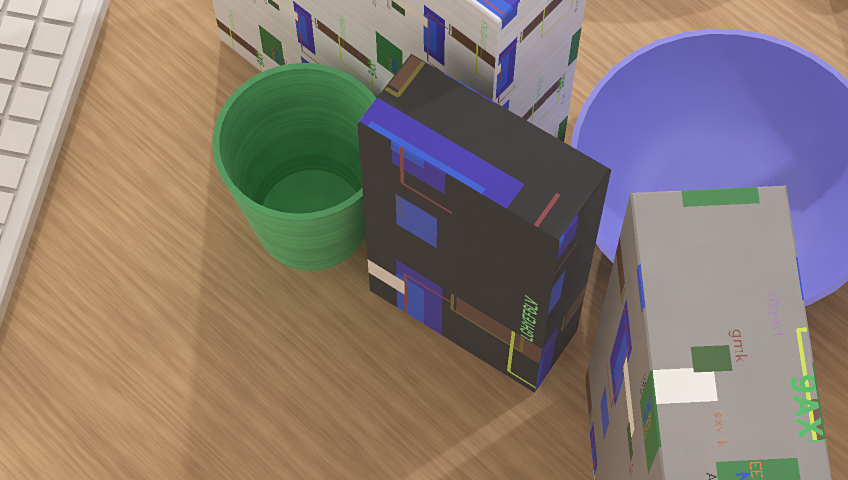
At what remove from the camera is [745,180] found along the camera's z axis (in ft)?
2.792

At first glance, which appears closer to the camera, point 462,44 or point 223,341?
point 462,44

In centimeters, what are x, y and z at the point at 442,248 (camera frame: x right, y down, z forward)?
(0.8, 0.4, 73.1)

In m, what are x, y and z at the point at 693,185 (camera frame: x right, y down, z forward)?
(0.132, -0.027, 0.850)

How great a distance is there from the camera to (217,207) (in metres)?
0.850

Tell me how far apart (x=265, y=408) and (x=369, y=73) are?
6.40 inches

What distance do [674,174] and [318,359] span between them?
197mm

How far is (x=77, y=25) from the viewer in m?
0.877

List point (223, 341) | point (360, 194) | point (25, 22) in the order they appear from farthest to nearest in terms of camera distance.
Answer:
point (25, 22)
point (223, 341)
point (360, 194)

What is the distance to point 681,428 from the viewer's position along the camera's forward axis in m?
0.592

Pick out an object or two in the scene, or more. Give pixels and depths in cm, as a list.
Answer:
- cup [297, 161]: 84.6 cm

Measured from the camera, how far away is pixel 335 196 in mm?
848

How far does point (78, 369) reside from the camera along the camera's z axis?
81.5cm

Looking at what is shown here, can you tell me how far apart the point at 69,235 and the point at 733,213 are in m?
0.357

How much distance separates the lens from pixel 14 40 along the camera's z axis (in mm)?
870

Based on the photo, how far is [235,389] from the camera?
0.811 meters

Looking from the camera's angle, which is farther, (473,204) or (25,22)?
(25,22)

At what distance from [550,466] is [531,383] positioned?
1.53 inches
